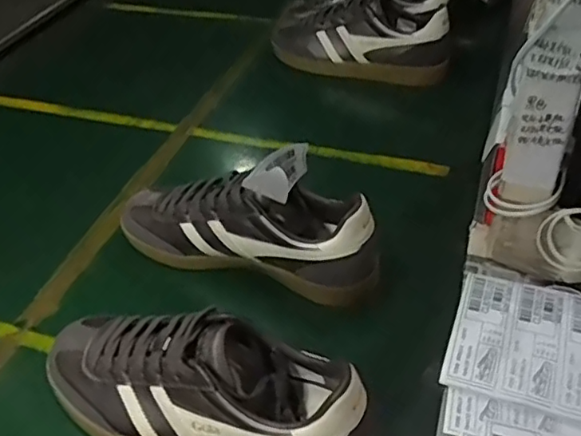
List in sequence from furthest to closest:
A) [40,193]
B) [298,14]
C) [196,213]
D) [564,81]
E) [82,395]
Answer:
1. [298,14]
2. [40,193]
3. [196,213]
4. [82,395]
5. [564,81]

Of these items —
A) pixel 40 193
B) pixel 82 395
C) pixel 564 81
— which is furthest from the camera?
pixel 40 193

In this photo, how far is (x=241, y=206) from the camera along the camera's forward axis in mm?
532

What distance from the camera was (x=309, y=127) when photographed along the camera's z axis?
0.929 meters

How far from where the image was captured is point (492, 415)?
0.431 meters

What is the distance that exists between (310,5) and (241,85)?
0.218 metres

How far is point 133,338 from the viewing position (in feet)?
1.502

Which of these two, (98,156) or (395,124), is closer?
(98,156)

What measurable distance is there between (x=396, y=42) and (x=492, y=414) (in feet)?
1.821

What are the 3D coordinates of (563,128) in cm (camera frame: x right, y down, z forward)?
(20.2, -6.6, 43.9)

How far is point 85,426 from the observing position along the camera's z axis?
0.467 m

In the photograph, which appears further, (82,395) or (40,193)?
(40,193)

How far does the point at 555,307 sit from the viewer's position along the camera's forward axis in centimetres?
48.0

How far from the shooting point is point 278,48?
0.916 m

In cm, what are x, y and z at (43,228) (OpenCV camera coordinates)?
(-32.4, 1.4, 79.7)

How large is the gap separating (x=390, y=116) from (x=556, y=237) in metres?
0.450

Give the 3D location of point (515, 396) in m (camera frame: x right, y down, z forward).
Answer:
(0.165, 0.131, 0.435)

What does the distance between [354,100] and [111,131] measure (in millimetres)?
352

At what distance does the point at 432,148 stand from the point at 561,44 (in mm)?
506

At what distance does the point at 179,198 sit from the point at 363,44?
1.311 feet

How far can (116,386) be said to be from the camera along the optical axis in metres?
0.446

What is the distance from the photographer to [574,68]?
408 millimetres

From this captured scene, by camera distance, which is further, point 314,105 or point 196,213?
point 314,105
